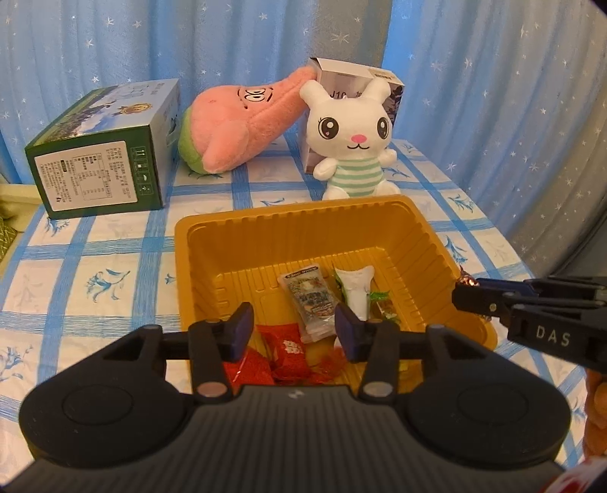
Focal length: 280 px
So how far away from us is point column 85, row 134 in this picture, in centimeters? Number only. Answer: 25.7
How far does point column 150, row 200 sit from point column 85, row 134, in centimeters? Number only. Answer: 13.0
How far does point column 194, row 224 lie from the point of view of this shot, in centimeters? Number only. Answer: 25.5
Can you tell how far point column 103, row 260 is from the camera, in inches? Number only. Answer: 11.3
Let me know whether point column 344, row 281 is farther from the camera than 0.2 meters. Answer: yes
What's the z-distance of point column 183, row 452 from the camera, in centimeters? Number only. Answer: 3.9
